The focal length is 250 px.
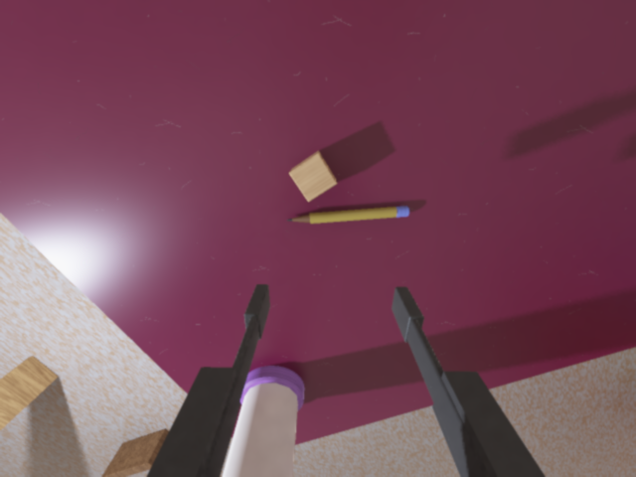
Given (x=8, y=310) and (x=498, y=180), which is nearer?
(x=498, y=180)

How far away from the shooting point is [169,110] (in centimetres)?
22.2

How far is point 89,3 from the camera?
0.632 feet

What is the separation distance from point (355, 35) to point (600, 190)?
283mm

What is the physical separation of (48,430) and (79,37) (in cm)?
283.5

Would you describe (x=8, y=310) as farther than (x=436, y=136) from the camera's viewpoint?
Yes

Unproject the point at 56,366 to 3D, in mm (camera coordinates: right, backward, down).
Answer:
(-1620, -1535, 790)

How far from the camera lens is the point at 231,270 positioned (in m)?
0.287

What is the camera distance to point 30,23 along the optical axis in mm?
198

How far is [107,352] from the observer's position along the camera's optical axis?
1.488 m

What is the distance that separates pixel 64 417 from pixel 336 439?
192.6cm

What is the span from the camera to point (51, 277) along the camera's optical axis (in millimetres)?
1282

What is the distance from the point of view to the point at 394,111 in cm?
22.2

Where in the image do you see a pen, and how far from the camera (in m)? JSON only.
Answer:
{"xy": [353, 215], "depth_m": 0.249}

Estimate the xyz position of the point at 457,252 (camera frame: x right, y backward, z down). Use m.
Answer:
(0.156, -0.277, 0.016)

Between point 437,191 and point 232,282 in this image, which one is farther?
point 232,282

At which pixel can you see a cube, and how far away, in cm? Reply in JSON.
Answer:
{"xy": [313, 176], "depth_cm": 21.4}

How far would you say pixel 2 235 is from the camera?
1188 mm

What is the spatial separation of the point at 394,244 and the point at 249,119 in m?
0.191
